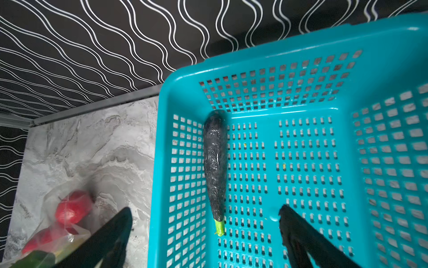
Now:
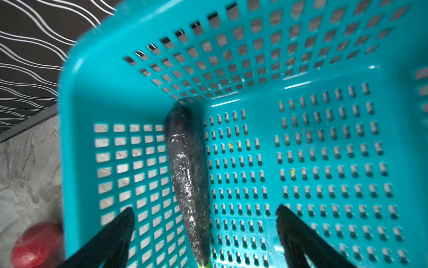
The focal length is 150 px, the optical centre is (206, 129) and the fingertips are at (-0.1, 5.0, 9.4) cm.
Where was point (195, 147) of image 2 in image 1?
[223, 141]
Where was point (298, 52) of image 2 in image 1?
[292, 94]
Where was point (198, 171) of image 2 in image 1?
[223, 157]
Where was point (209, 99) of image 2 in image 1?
[234, 113]
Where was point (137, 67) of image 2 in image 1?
[203, 87]
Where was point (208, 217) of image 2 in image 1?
[224, 191]
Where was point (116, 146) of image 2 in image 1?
[180, 130]
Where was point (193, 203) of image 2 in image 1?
[217, 177]
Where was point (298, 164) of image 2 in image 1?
[288, 160]
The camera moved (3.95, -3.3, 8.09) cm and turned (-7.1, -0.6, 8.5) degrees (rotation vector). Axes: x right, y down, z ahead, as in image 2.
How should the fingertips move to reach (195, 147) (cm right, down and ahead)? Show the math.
In image 1: (223, 141)
Lens distortion: small
With the camera's turn undone = (223, 141) rotated by (7.1, 0.6, -8.5) degrees = (225, 120)
Shift in x = 225 - 195 = 30 px
Pixels from centre = 225 - 206 = 19 px
Depth = (focal length * move right - pixels from centre * move ahead) / shift = (150 * 3.95 - 19 * 8.09) / 30 = (592.5 - 153.71) / 30 = 438.79 / 30 = 14.6 cm
Right of the camera ≈ -1.1 cm
Down from the camera ≈ 1.6 cm
Offset = (right, down, depth) - fingertips = (-1.1, 1.6, 14.6) - (-0.1, 5.0, 9.4) = (-1.0, -3.4, 5.2) cm
Would the fingertips close on that exact spot? no
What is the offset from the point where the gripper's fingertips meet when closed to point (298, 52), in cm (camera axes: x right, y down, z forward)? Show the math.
In image 1: (292, 94)
Lens distortion: small
With the camera's turn undone = (292, 94) rotated by (7.1, 0.6, -8.5) degrees = (290, 60)
Shift in x = 290 - 298 = -8 px, too small to triangulate
Depth ≈ 10.6 cm
Right of the camera ≈ 6.6 cm
Down from the camera ≈ -5.1 cm
Offset = (right, down, depth) - fingertips = (6.6, -5.1, 10.6) - (-0.1, 5.0, 9.4) = (6.7, -10.1, 1.2) cm
Would the fingertips close on that exact spot? no
